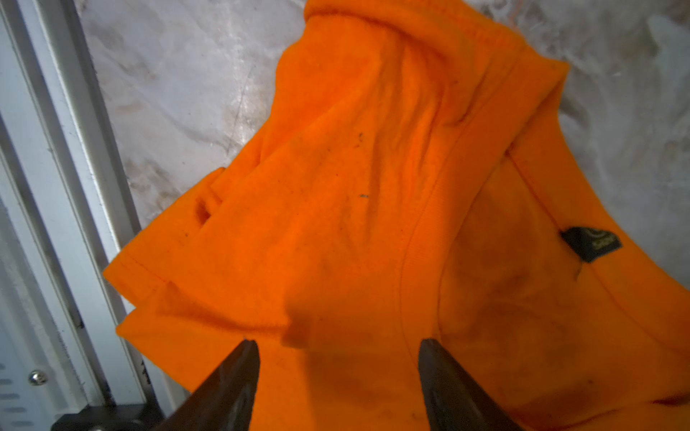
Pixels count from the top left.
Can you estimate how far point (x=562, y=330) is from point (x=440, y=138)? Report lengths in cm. Somewhere around 10.9cm.
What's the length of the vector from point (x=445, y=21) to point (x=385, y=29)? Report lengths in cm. About 2.3cm.
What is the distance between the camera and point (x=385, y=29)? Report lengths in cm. It's about 9.6cm away.
